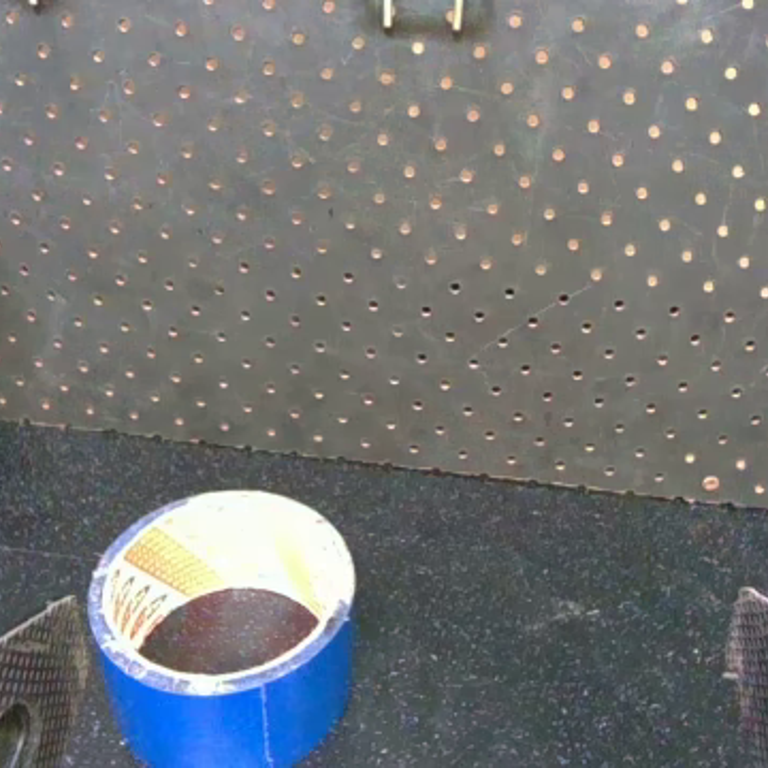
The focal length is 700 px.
Operator: Annotating this image, I draw a line starting at the tape roll seen at [229, 542] and ending at the gripper. Does it head left or right?
Robot: right
Operator: Turned upside down, would this picture show the tape roll seen at [229, 542] on the gripper's left?
Robot: no
